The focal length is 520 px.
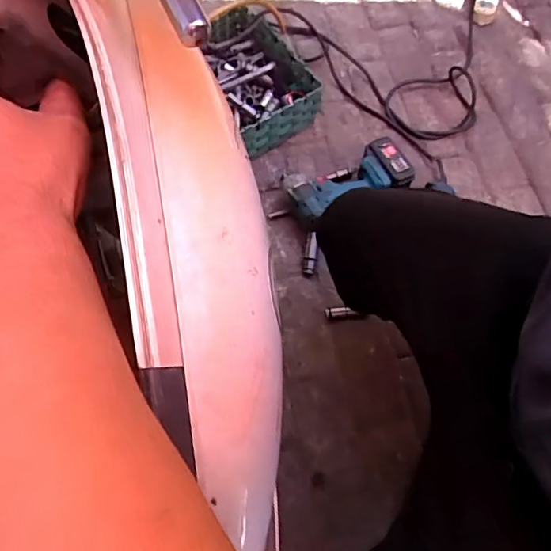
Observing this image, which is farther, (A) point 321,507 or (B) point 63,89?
(A) point 321,507

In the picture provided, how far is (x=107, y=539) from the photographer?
5.70 inches

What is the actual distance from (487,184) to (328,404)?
23.43 inches

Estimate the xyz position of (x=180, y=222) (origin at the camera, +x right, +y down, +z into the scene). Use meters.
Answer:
(-0.054, -0.030, 0.296)

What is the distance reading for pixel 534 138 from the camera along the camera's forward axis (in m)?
1.194

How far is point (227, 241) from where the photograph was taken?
31.0cm

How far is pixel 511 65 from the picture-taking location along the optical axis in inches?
51.67

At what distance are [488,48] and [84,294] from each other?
1.411 metres

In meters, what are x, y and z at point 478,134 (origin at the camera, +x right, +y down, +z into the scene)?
(0.460, -0.320, 1.184)

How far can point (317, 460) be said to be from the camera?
0.872m

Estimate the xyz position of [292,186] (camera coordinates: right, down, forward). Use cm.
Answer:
(3.3, -17.3, 101.5)

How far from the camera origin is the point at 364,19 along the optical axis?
1361 millimetres

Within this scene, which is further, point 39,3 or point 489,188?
point 489,188

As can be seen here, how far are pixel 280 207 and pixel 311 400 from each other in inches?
15.55

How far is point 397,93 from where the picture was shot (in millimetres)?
1223

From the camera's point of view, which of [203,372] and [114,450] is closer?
[114,450]

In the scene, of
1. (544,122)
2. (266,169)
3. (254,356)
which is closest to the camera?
(254,356)

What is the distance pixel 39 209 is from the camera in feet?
0.858

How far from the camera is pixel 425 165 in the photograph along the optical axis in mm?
1137

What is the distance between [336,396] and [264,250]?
0.637 m

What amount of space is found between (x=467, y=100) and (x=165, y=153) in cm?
114.5

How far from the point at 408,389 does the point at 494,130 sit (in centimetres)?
65.7

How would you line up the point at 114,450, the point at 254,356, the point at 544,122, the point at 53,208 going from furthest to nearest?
the point at 544,122 → the point at 254,356 → the point at 53,208 → the point at 114,450
